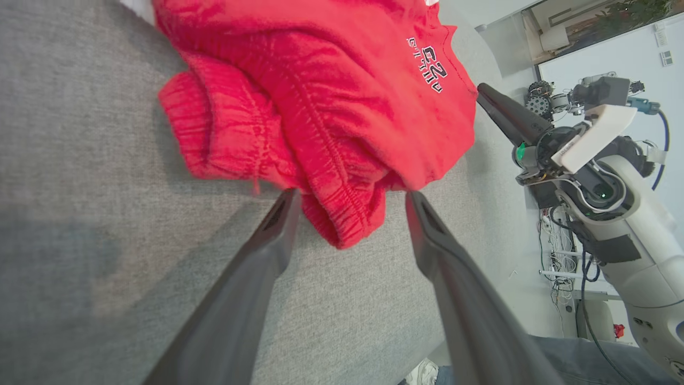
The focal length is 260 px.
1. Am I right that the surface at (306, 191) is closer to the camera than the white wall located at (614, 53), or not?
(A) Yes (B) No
A
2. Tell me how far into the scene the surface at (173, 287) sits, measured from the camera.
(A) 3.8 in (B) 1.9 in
A
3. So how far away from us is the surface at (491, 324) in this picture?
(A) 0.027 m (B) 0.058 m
B
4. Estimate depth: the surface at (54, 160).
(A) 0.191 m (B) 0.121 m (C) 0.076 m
C
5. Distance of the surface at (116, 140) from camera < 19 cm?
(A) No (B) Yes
B
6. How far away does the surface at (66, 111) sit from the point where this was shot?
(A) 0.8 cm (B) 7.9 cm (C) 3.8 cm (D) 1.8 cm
B
